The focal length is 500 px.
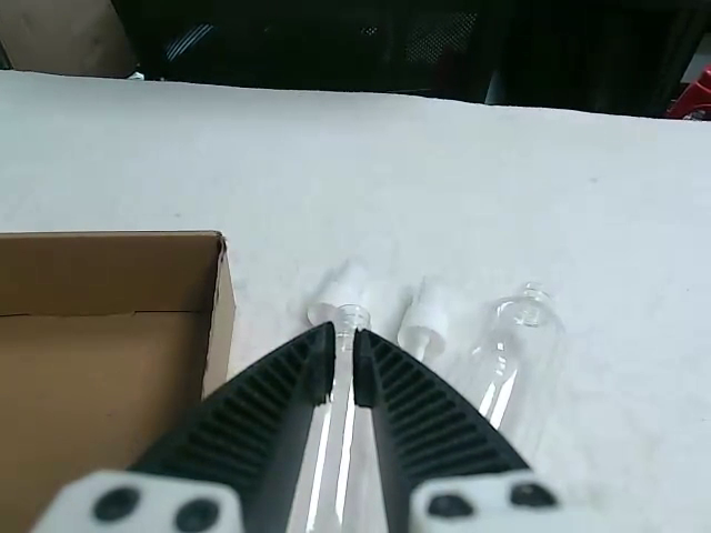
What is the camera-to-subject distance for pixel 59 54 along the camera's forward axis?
133.4 centimetres

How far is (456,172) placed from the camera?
40.5 centimetres

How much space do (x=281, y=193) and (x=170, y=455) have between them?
30.1cm

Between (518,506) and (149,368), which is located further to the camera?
(149,368)

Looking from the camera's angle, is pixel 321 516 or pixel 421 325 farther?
pixel 421 325

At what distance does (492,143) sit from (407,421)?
38.0 cm

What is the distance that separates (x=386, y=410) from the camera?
0.339 ft

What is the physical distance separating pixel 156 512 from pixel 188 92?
47.8cm

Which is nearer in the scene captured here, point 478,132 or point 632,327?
point 632,327

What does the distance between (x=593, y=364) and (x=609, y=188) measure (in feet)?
0.599

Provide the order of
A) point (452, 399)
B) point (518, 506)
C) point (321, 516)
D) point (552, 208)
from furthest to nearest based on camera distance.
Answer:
point (552, 208) → point (321, 516) → point (452, 399) → point (518, 506)

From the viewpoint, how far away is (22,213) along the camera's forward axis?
0.347m

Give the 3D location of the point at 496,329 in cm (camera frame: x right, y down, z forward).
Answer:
(7.6, 3.6, 29.0)

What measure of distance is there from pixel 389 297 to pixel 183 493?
23.5cm

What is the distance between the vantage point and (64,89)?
477mm

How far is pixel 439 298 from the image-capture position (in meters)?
0.293

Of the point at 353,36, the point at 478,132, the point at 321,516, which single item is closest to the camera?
the point at 321,516

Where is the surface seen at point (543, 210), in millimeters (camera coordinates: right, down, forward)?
(134, -42, 375)

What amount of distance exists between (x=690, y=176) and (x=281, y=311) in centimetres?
36.0

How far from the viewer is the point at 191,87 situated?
1.603ft

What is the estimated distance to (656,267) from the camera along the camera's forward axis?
13.24 inches

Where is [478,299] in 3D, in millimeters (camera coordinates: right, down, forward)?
(70, 20, 306)

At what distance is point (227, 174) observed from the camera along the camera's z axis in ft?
1.278
